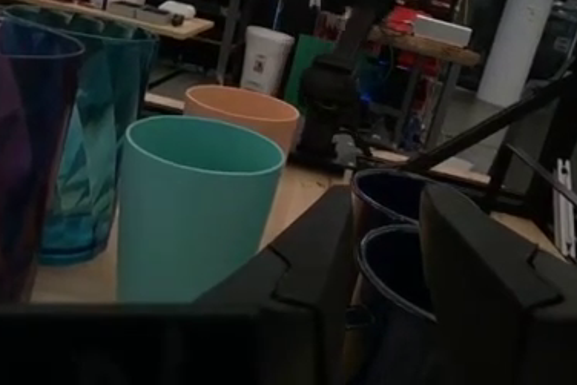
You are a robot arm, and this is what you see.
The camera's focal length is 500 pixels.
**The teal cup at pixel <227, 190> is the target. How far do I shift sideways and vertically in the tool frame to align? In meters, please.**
Left by 0.064 m, down by 0.046 m.

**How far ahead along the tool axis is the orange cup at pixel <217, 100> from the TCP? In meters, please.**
~0.231 m.

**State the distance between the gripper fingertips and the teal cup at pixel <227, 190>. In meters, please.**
~0.128 m.

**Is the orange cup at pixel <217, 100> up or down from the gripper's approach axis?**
Down.

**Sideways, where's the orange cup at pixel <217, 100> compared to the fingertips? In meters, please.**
Left by 0.101 m.

